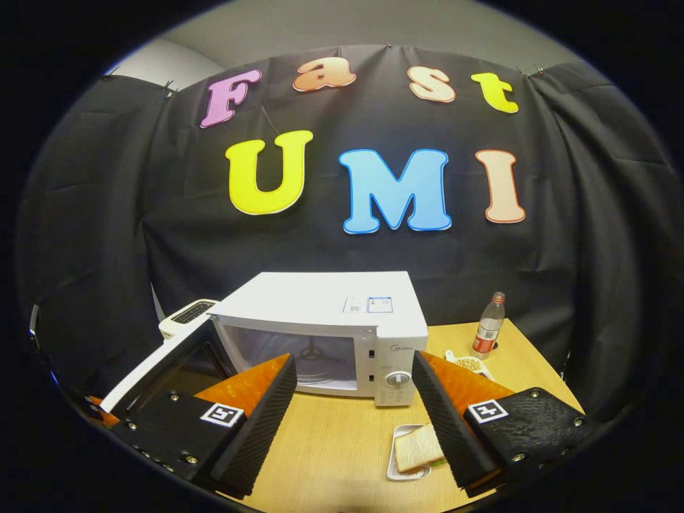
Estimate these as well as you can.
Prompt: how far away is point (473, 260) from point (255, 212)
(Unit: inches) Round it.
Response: 30in

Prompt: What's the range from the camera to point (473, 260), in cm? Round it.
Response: 68cm

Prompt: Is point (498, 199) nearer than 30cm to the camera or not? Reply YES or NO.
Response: NO

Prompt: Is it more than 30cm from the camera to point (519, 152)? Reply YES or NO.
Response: YES

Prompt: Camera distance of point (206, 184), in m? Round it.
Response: 0.71m

